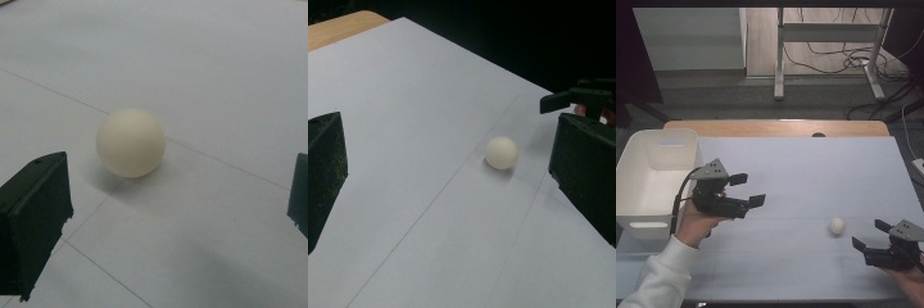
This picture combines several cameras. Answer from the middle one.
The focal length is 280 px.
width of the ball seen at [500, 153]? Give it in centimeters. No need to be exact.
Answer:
4 cm
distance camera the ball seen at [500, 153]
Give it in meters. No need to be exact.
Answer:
0.33 m
